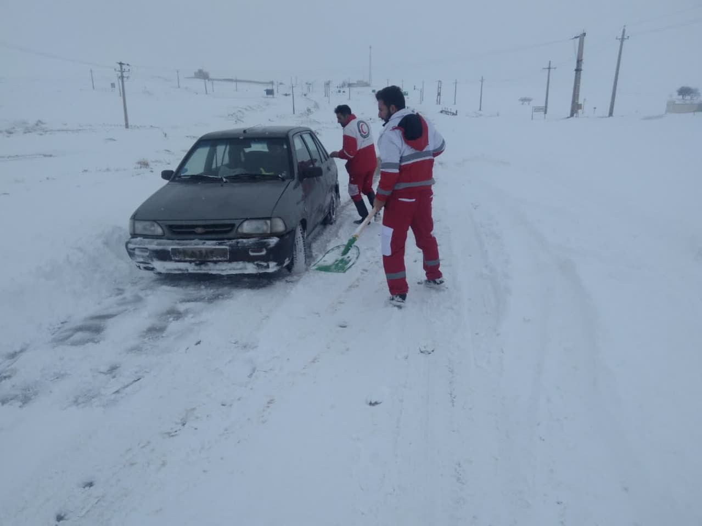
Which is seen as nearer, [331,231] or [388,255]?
[388,255]

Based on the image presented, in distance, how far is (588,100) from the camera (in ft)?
261

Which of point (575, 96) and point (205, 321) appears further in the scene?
point (575, 96)

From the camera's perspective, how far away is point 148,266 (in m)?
4.78

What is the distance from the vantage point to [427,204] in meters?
4.48

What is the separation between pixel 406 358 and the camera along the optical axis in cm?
354

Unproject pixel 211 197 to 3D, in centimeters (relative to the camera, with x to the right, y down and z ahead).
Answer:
(-154, -72, 507)

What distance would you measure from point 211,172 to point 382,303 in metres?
2.85

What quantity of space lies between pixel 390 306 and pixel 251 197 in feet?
6.39

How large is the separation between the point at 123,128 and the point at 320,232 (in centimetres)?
3256

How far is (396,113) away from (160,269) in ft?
9.31

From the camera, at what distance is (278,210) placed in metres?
4.79

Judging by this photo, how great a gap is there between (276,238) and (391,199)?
48.6 inches

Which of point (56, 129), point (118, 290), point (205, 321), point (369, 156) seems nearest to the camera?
point (205, 321)

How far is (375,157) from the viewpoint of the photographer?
22.8ft

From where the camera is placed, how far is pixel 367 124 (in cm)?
684

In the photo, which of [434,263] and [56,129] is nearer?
[434,263]

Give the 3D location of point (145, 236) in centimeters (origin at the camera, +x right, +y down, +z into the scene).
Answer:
(-214, -27, 479)

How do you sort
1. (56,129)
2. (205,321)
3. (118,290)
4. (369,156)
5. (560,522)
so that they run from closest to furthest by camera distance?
1. (560,522)
2. (205,321)
3. (118,290)
4. (369,156)
5. (56,129)

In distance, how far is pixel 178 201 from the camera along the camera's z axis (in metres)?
5.00

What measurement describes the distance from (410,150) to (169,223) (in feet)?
8.29

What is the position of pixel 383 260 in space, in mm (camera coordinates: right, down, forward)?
(315, -26, 4402)

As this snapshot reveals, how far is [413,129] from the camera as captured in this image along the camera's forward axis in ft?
13.5
